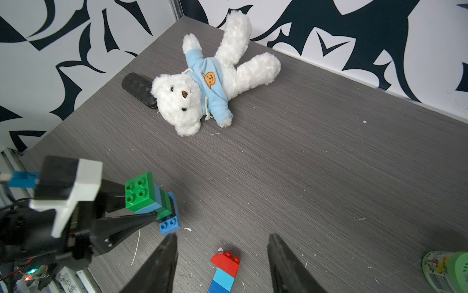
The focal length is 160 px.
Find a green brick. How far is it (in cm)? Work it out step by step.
Position in the image: (140, 197)
Edges: (125, 193), (154, 190)
Size in the image = √((154 - 125)² + (193 - 190)²) = 29 px
Actual size ≈ 3.9 cm
Distance = focal length × actual size / size in the image = 160 × 3.9 / 29 = 21.5 cm
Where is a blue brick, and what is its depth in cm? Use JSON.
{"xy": [221, 278], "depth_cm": 27.1}
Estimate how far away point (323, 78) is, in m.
0.454
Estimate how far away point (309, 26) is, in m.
0.451
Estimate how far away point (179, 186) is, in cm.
37.8
